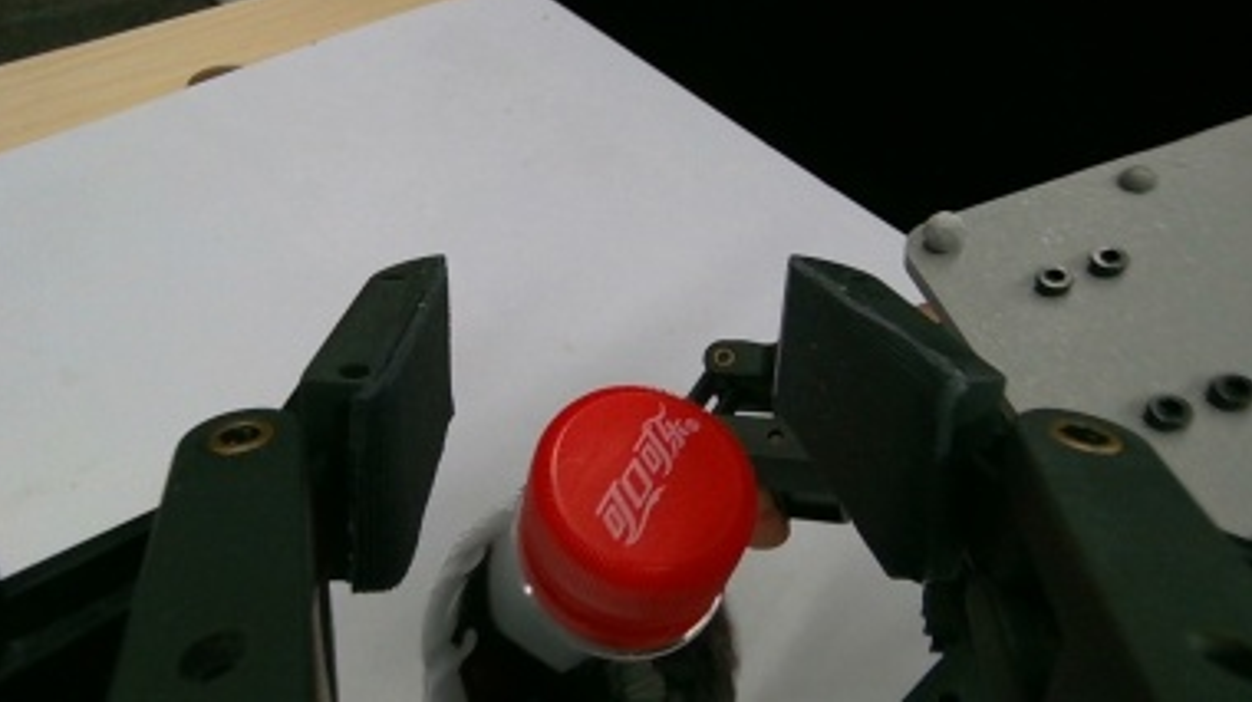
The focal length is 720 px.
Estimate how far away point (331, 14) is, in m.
0.50
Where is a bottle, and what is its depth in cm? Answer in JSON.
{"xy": [574, 611], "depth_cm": 10.7}
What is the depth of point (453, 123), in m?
0.43
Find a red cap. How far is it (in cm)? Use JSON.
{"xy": [637, 515], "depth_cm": 10.7}
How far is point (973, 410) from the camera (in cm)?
7.5
